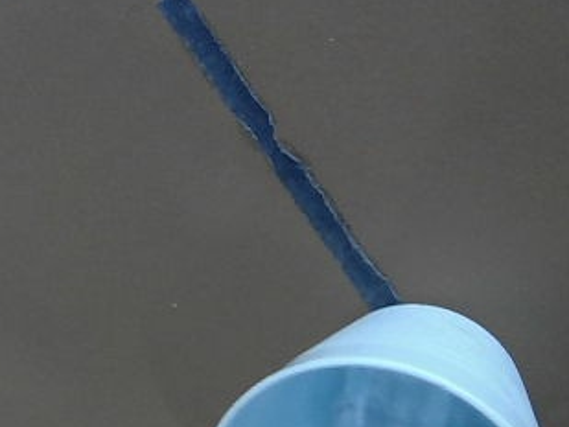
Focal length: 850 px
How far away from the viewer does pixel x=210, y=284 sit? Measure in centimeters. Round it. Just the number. 27
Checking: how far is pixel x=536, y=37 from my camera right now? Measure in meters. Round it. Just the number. 0.24
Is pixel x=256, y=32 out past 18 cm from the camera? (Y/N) Y
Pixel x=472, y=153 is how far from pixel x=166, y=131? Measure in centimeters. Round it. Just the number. 9
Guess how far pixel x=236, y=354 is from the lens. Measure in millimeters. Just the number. 273
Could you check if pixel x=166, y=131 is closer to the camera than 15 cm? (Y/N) N
